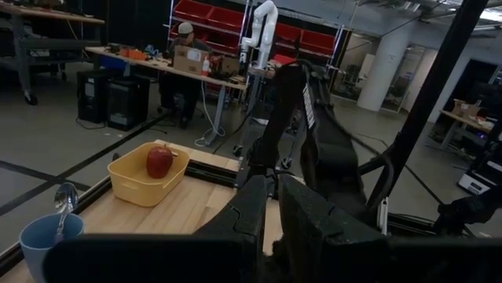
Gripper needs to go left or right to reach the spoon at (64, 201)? The answer is left.
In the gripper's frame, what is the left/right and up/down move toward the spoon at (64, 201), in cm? It's 31.7 cm left and 17.2 cm down.
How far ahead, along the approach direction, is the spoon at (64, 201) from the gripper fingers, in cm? The spoon at (64, 201) is 25.4 cm ahead.
